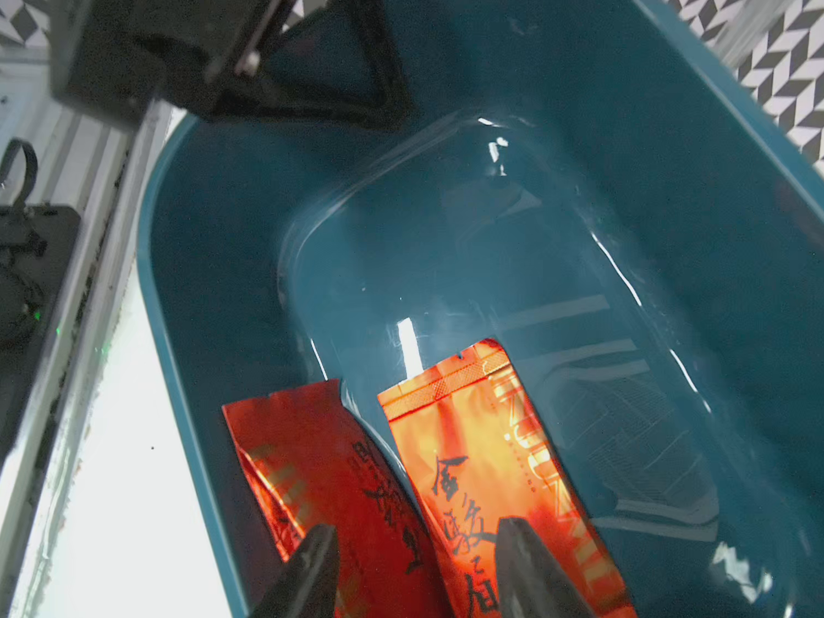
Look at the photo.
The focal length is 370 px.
Which way should the camera pan to push the flatter blue tray at (588, 210) further from the centre of the view, right or left?
Left.
Suppose the lens faces south horizontally: is the flatter blue tray at (588, 210) more to the east or west of the image centre?
West.
